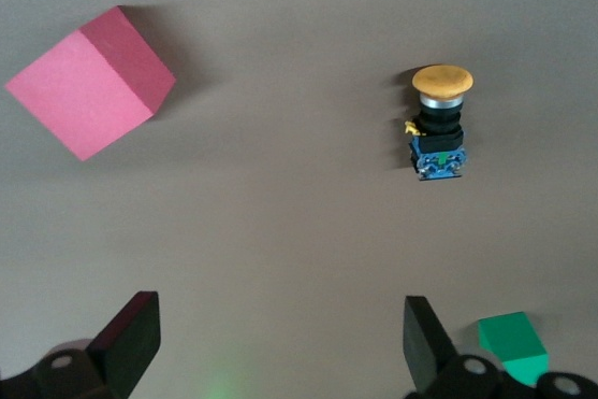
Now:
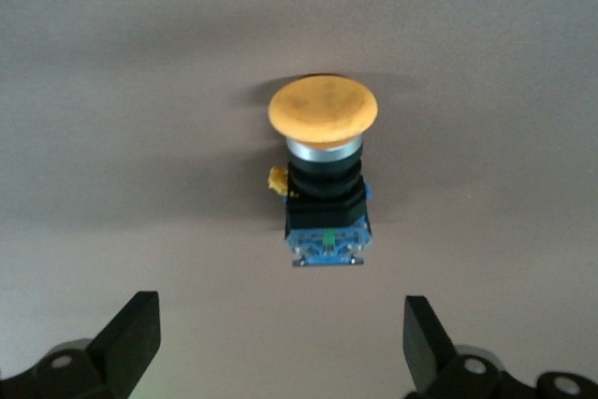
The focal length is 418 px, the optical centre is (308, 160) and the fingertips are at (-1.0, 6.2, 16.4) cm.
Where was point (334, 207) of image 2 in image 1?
[446, 138]
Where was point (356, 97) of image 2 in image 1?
[461, 73]
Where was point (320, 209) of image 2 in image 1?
[438, 139]
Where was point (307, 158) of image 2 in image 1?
[433, 107]
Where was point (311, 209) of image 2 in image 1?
[433, 140]
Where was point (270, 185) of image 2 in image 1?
[406, 130]
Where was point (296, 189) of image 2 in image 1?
[424, 129]
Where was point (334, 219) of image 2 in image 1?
[446, 146]
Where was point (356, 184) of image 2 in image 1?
[458, 125]
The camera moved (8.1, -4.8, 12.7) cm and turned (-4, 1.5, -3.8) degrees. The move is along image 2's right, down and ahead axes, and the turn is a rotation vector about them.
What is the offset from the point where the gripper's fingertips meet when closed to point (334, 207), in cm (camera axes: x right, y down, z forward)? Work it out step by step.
Same point in image 1: (446, 138)
Lens distortion: small
Corrected for the turn = (446, 138) rotated by (4, -1.5, 3.8) degrees = (437, 118)
Parallax in x = 437 − 334 = 103 px
Pixels from centre = 437 − 308 = 129 px
Depth = (focal length × move right − pixels from centre × move ahead) / parallax = (418 × 8.1 − 129 × 12.7) / 103 = (3385.8 − 1638.3) / 103 = 1747.5 / 103 = 17.0 cm
Right of the camera = (x − centre x) × depth / focal length = (334 − 308) × 17.0 / 418 = 1.1 cm
Down from the camera = (y − centre y) × depth / focal length = (207 − 160) × 17.0 / 418 = 1.9 cm
Offset = (right, down, depth) − fingertips = (1.1, 1.9, 17.0) − (-1.0, 6.2, 16.4) = (2.1, -4.3, 0.6) cm
If I closed now, would that point be between the fingertips? no
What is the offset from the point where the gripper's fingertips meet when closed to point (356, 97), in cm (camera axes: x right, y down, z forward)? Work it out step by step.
Same point in image 1: (461, 73)
Lens distortion: small
Corrected for the turn = (461, 73) rotated by (4, -1.5, 3.8) degrees = (457, 53)
Parallax in x = 457 − 356 = 101 px
Pixels from centre = 457 − 308 = 149 px
Depth = (focal length × move right − pixels from centre × move ahead) / parallax = (418 × 8.1 − 149 × 12.7) / 101 = (3385.8 − 1892.3) / 101 = 1493.5 / 101 = 14.8 cm
Right of the camera = (x − centre x) × depth / focal length = (356 − 308) × 14.8 / 418 = 1.7 cm
Down from the camera = (y − centre y) × depth / focal length = (97 − 160) × 14.8 / 418 = -2.2 cm
Offset = (right, down, depth) − fingertips = (1.7, -2.2, 14.8) − (-1.0, 6.2, 16.4) = (2.7, -8.4, -1.6) cm
If I closed now, would that point be between the fingertips? no
